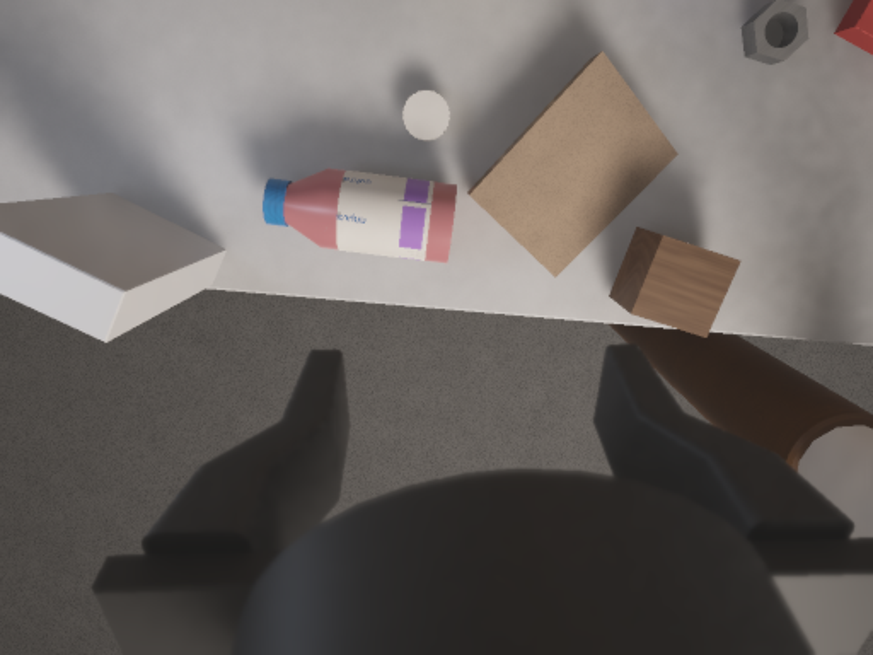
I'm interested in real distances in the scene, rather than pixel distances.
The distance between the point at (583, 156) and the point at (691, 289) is 11.1 centimeters.
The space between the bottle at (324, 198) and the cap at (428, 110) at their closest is 2.6 centimeters.
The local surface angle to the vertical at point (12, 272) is 90°.
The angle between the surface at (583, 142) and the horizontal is 20°.
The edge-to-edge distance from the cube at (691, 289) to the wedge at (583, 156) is 1.5 centimeters.
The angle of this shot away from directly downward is 15°.
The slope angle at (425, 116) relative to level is 0°.
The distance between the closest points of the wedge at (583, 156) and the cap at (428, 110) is 3.9 centimeters.
